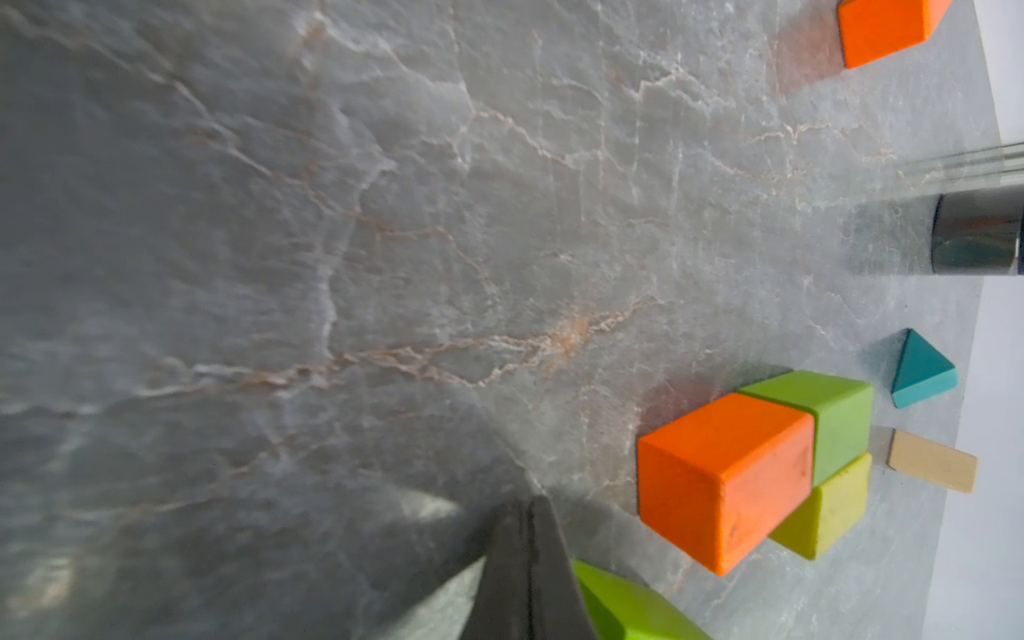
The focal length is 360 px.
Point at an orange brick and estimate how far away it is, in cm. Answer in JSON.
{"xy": [723, 468], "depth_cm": 10.1}
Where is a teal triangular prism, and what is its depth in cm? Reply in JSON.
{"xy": [926, 374], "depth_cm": 27.0}
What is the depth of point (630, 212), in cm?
11.2
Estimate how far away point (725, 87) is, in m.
0.133
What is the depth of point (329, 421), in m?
0.072
